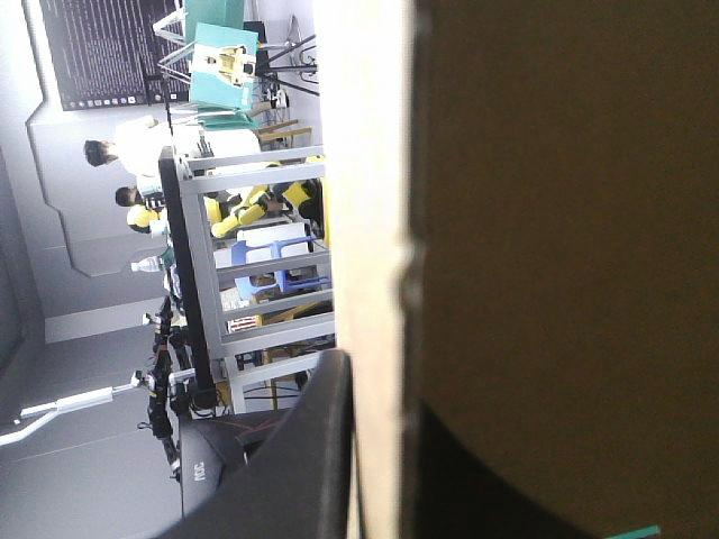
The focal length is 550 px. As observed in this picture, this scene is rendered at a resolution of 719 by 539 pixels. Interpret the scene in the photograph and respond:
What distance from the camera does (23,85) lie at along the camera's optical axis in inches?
158.33

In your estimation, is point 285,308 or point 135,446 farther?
point 135,446

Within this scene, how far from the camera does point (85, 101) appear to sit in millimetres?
4215

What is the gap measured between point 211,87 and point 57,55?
2162 millimetres

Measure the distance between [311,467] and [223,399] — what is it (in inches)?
70.24

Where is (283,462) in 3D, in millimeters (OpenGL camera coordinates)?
(-10, -30, -75)

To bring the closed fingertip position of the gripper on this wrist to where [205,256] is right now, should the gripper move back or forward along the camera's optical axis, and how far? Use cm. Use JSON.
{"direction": "forward", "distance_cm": 146.9}

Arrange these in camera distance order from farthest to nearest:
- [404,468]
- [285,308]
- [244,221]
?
[244,221] > [285,308] > [404,468]

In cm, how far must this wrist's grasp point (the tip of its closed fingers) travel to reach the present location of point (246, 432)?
142.2

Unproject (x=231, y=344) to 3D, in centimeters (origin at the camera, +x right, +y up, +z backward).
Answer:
(-36.9, -30.8, -167.0)

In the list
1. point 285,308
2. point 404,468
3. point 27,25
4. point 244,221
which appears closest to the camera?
point 404,468

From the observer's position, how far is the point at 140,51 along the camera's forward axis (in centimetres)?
419.3

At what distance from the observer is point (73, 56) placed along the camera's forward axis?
4097 millimetres

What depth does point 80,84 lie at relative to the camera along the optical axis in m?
4.170

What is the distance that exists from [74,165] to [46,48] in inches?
33.15

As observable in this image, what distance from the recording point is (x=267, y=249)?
362.4 centimetres

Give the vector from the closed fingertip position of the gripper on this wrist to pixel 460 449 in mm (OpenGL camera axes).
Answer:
(13, 3, 42)

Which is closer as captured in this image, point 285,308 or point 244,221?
point 285,308

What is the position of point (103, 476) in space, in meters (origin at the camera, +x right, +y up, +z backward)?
(-1.363, -1.279, -3.052)

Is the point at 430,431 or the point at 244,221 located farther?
the point at 244,221

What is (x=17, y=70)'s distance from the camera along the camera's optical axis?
3.981 m

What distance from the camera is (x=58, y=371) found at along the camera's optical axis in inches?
157.11

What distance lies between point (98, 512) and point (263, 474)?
10.915ft

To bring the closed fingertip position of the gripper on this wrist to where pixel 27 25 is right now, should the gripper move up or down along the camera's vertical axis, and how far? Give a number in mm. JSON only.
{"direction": "up", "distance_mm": 1550}

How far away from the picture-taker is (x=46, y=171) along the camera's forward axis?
4193 mm

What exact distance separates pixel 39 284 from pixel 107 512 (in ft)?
7.523

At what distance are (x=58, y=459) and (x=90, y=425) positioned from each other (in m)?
0.278
